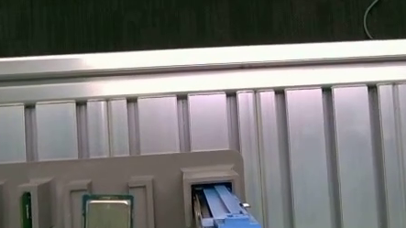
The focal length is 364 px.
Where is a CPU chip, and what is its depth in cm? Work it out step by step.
Position in the image: (106, 220)
Endpoints: (83, 220), (132, 220)
Apparent span = 132 - 83 = 49 px
Physical span ≈ 3.5 cm
Distance from the camera = focal length × physical span / apparent span = 364 × 3.5 / 49 = 26.0 cm
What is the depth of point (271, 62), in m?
0.298
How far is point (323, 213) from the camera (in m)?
0.296
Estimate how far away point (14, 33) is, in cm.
108.7
